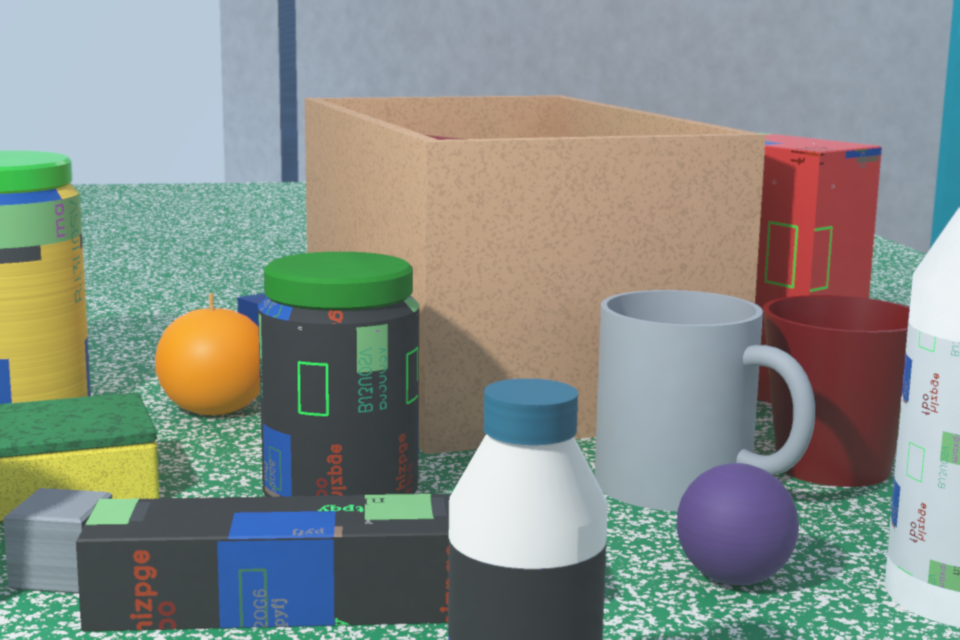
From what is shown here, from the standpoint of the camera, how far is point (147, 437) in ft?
2.124

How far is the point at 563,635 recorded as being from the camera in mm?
425

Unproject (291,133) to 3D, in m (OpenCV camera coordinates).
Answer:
(-0.391, -0.387, 2.804)

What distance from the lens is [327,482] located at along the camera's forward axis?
0.631 metres

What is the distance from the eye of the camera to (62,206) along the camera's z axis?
0.747m

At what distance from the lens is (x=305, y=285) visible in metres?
0.614

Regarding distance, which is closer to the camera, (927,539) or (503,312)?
(927,539)

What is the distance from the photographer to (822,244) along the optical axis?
2.633ft

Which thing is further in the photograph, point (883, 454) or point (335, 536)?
point (883, 454)

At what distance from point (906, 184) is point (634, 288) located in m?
3.649

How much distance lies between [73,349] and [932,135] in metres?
3.732

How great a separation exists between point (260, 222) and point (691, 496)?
972 mm

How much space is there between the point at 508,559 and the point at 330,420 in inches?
8.76

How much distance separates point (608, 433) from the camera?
2.214ft

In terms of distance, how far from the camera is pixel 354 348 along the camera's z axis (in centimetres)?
61.7

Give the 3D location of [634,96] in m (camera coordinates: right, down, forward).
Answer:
(0.544, -0.787, 4.756)

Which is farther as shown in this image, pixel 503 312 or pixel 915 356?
pixel 503 312
